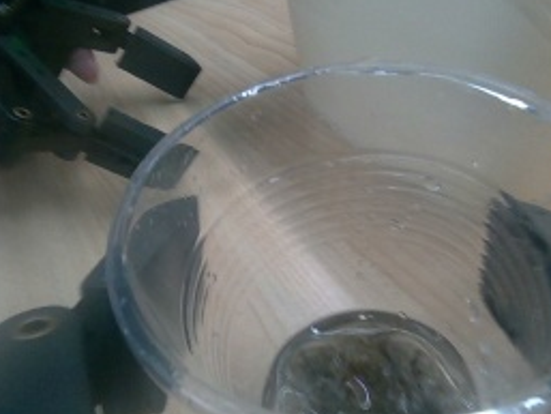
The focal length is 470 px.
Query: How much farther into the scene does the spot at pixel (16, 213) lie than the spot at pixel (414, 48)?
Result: 8.0 cm.
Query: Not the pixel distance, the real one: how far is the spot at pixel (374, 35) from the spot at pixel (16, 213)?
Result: 18.7 cm.
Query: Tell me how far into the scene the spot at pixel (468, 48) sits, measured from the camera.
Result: 13.7 cm.
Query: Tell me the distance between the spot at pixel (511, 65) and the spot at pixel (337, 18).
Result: 7.6 cm.
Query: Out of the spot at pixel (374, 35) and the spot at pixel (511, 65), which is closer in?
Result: The spot at pixel (511, 65).
